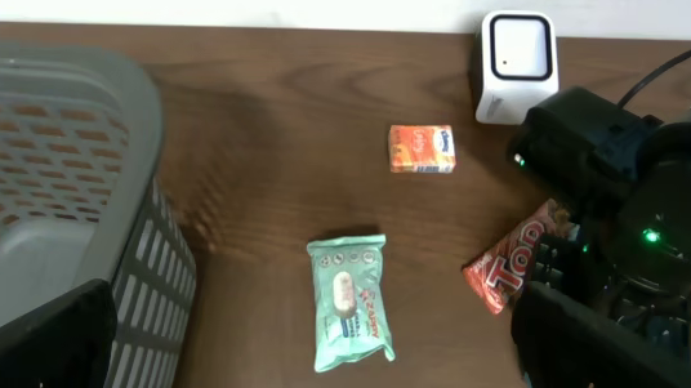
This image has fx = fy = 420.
For alignment with the green wipes pack seen at (347,258), what lateral step should the arm take?
A) left 3.8 cm
B) right 3.8 cm

B) right 3.8 cm

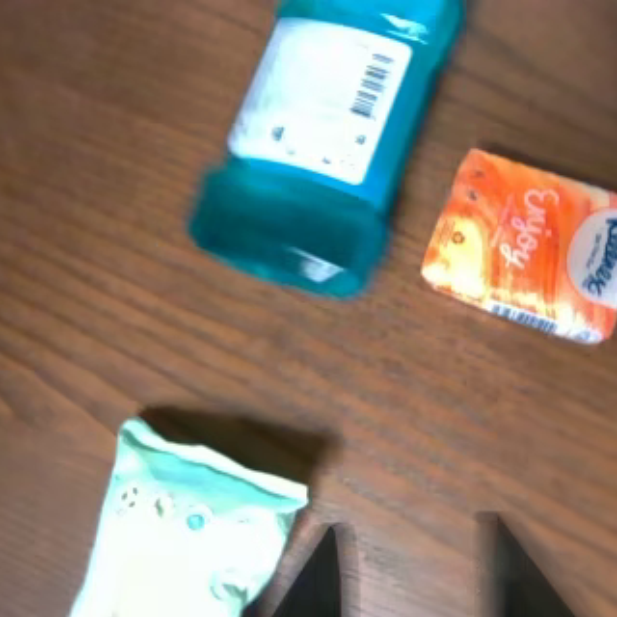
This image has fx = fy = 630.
For alignment with the bottle seen at (295,201), what lateral step should the arm take?
A) right 4.0 cm
B) left 4.0 cm

B) left 4.0 cm

